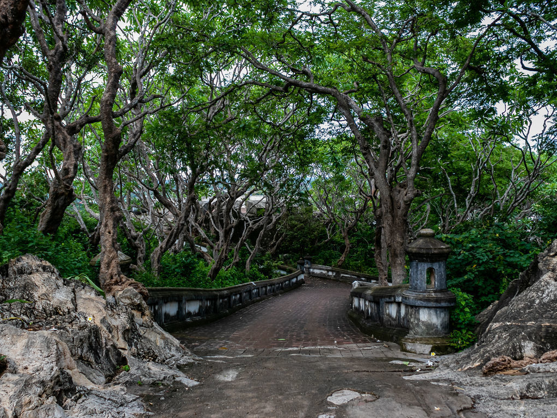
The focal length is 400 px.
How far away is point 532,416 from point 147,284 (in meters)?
8.78

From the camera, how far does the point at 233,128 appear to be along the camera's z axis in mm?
14159

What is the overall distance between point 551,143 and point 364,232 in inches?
718

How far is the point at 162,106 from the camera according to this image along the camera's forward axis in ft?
30.3

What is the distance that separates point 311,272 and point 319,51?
73.0 feet

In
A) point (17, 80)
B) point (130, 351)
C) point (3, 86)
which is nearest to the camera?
point (130, 351)

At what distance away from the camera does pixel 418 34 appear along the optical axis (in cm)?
963

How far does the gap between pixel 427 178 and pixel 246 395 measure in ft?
48.1

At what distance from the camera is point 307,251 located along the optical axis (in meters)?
33.4

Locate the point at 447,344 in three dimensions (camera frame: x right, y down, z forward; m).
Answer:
(2.82, 2.27, 6.67)

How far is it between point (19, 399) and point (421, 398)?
3804 mm

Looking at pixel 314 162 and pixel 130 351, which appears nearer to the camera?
pixel 130 351

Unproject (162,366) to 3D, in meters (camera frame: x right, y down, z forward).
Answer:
(-1.61, 2.19, 5.61)

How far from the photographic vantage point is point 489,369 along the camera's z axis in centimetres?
460

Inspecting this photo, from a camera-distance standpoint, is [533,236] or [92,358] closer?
[92,358]

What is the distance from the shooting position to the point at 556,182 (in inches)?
989

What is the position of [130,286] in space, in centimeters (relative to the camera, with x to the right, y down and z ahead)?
(-241, 127, 661)

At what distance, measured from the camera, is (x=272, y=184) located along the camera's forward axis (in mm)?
18261

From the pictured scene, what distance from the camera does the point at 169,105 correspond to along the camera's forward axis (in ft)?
29.0

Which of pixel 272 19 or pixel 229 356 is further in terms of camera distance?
pixel 272 19

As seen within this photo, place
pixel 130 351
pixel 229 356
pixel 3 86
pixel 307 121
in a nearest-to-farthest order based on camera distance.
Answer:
1. pixel 130 351
2. pixel 229 356
3. pixel 3 86
4. pixel 307 121

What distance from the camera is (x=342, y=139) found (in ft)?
47.6

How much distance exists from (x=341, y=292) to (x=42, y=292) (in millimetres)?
19327
